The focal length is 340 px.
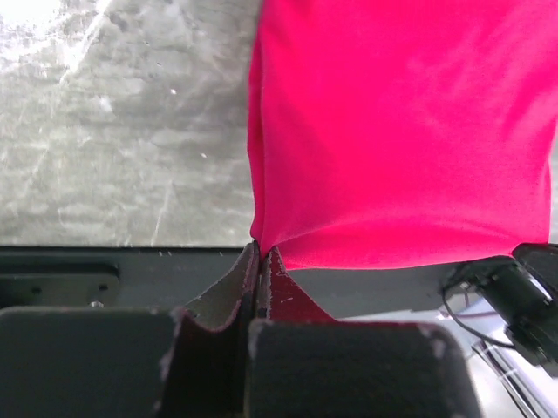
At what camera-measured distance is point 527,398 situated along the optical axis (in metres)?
0.644

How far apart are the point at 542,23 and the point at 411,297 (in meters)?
0.339

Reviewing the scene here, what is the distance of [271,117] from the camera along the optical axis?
0.179m

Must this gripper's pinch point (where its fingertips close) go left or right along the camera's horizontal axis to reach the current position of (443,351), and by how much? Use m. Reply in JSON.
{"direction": "right", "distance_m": 0.021}

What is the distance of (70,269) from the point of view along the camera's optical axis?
0.767ft

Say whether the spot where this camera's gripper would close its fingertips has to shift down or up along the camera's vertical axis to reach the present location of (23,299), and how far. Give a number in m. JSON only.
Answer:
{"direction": "down", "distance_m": 0.043}

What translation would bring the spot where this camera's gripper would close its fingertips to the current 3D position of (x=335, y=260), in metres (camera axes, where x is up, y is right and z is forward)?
(-0.007, 0.035, 0.023)

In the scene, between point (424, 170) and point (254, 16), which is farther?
point (424, 170)

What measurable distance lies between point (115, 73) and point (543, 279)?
1.004 feet

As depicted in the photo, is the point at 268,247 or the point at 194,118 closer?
the point at 268,247

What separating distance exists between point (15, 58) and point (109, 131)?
4.9 centimetres

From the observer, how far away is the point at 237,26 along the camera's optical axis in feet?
0.560

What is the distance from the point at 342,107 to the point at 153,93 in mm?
103

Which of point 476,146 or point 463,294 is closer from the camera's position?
point 476,146

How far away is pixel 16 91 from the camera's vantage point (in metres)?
0.157

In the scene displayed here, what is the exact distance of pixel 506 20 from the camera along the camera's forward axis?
0.206m

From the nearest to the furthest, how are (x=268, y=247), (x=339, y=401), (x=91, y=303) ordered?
1. (x=339, y=401)
2. (x=268, y=247)
3. (x=91, y=303)

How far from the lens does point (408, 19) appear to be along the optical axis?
18.6 centimetres

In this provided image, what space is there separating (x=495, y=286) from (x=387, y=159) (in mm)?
384

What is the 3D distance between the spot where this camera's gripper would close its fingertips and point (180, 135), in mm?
95

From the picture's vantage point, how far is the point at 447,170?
220 millimetres

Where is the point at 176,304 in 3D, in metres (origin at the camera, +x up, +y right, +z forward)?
(-0.081, -0.088, 0.296)

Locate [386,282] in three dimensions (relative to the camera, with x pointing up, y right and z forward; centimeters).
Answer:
(-8.5, 12.9, 40.4)

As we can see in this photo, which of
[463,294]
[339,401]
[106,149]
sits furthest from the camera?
[463,294]

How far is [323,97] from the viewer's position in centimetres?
18.9

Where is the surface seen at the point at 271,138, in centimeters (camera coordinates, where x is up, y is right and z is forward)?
(3.8, -0.3, 17.8)

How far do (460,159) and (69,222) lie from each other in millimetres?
255
